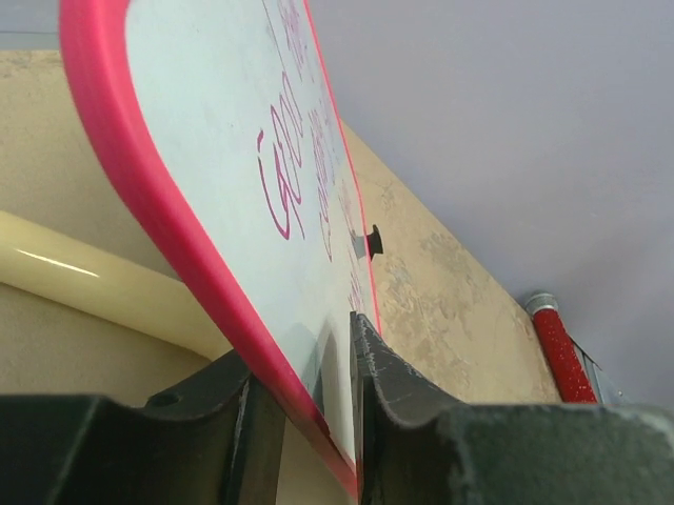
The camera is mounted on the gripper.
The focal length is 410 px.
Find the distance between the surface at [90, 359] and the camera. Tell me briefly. I'd estimate 212 millimeters.
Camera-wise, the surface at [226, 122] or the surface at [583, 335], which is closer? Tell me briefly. The nearer one is the surface at [226, 122].
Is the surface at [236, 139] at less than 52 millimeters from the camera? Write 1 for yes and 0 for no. 0
